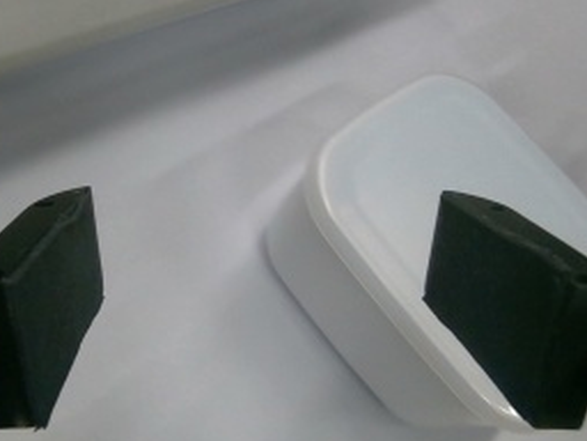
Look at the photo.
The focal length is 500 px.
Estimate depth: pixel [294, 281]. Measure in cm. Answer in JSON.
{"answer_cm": 21.1}
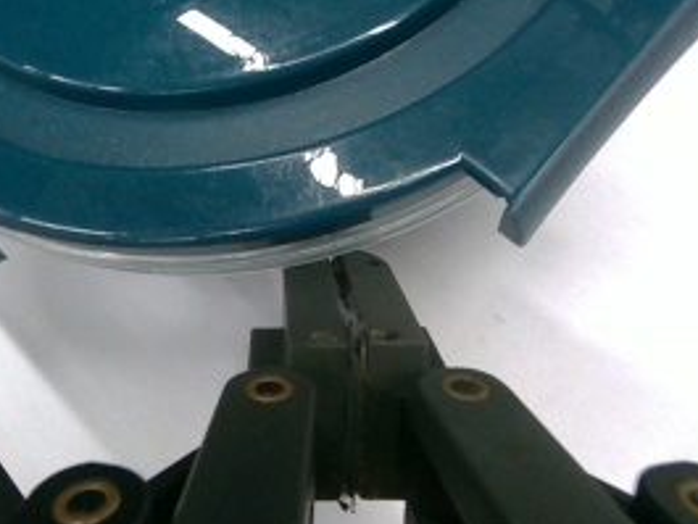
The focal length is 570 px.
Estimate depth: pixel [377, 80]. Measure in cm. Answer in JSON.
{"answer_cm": 7.2}
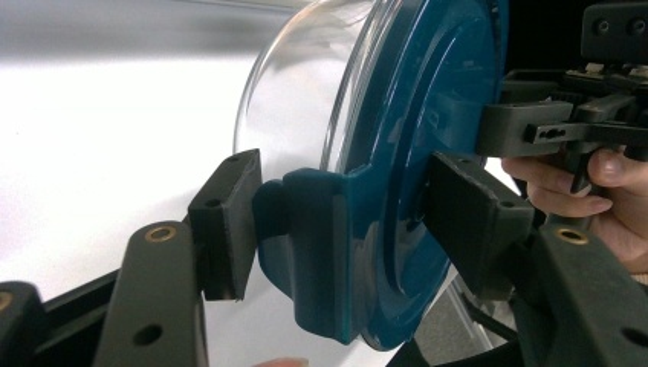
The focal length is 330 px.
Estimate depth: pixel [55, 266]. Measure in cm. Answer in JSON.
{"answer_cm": 14.3}
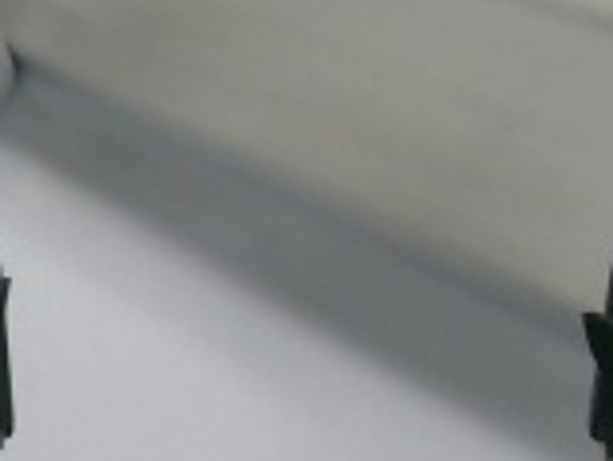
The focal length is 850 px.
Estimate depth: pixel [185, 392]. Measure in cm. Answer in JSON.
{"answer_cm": 29.1}
